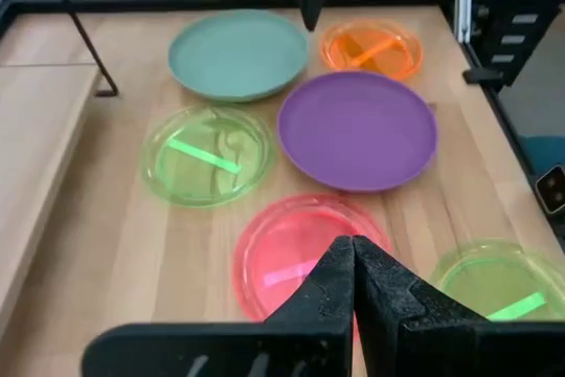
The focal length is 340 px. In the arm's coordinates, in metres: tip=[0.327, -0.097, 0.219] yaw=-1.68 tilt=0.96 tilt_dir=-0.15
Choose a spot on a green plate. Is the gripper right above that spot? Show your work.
Green plate: at (207, 150)
Where the gripper would land: (318, 362)
Error right in the picture ≈ -0.137 m
Error up in the picture ≈ 0.230 m
Picture right, in the arm's axes = (cos(yaw), sin(yaw)) = (cos(-1.68), sin(-1.68)) = (-0.109, -0.994)
Picture up, in the arm's axes = (-sin(yaw), cos(yaw)) = (0.994, -0.109)
Move = error right * picture right + error up * picture up = -0.137 * (-0.109, -0.994) + 0.230 * (0.994, -0.109) = (0.244, 0.111) m
Goal = tip + move = (0.327, -0.097) + (0.244, 0.111) = (0.571, 0.014) m
Length of the move = sqrt(0.244^2 + 0.111^2) = 0.268 m
Lined up (within 0.02 m)? 0.268 >= 0.02, so no
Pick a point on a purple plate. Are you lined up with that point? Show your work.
Purple plate: at (356, 122)
Where the gripper would land: (318, 362)
Error right in the picture ≈ 0.046 m
Error up in the picture ≈ 0.280 m
Picture right, in the arm's axes = (cos(yaw), sin(yaw)) = (cos(-1.68), sin(-1.68)) = (-0.109, -0.994)
Picture up, in the arm's axes = (-sin(yaw), cos(yaw)) = (0.994, -0.109)
Move = error right * picture right + error up * picture up = 0.046 * (-0.109, -0.994) + 0.280 * (0.994, -0.109) = (0.273, -0.076) m
Goal = tip + move = (0.327, -0.097) + (0.273, -0.076) = (0.600, -0.173) m
Length of the move = sqrt(0.273^2 + (-0.076)^2) = 0.283 m
Lined up (within 0.02 m)? 0.283 >= 0.02, so no
